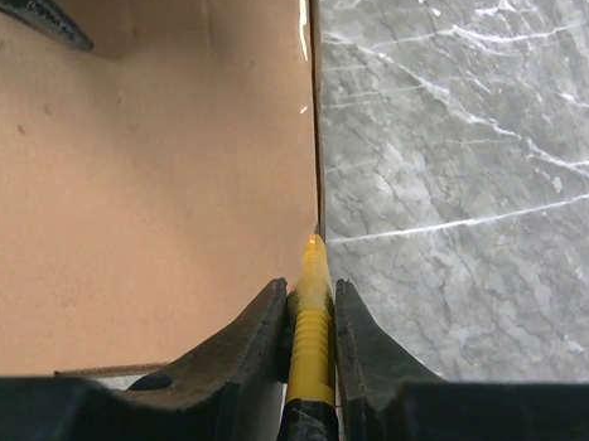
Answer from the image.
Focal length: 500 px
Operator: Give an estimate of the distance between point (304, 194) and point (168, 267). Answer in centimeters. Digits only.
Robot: 6.6
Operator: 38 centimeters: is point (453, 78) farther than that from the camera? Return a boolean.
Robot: false
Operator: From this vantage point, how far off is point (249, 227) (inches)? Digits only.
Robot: 8.4
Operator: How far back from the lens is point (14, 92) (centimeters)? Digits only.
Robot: 20.3
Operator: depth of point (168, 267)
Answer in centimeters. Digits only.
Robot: 21.5
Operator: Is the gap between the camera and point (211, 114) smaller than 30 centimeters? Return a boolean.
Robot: true
